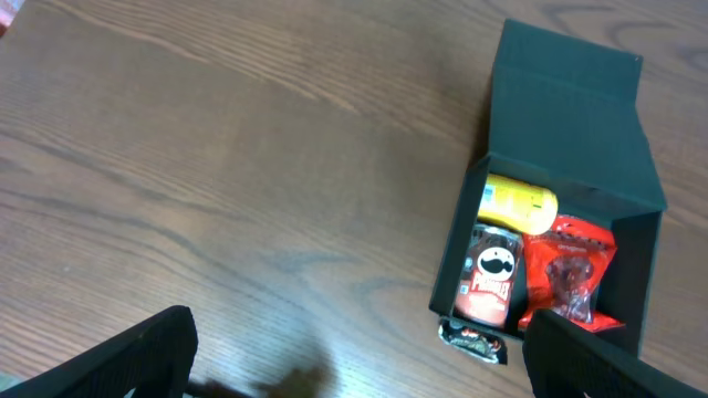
Input: Which side would I find the red bag at (569, 253) on relative to my fingers, left or right?
Output: Right.
Input: what depth is the red bag at (569, 253) at
Give it in cm.
Output: 40.9 cm.
